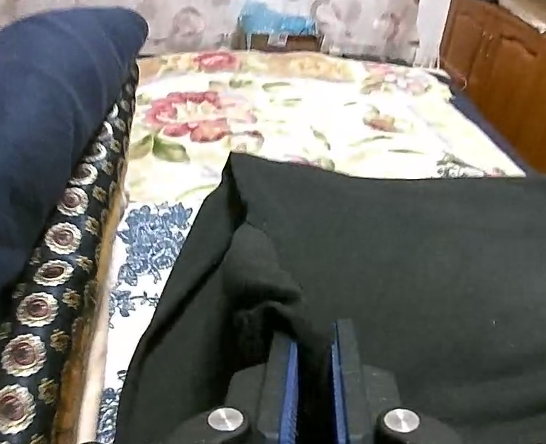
### Which is further off, the spot at pixel 502,235 or the spot at pixel 29,140?
1) the spot at pixel 29,140
2) the spot at pixel 502,235
2)

### Which is further off, the spot at pixel 2,345 or the spot at pixel 111,332?
1) the spot at pixel 2,345
2) the spot at pixel 111,332
2)

### Which is further off, the spot at pixel 435,51 or the spot at pixel 371,442?
1) the spot at pixel 371,442
2) the spot at pixel 435,51
2)

### Please compute the straight-line distance between the spot at pixel 435,51 and the spot at pixel 421,279.
1) 204.1 cm
2) 133.3 cm
1)

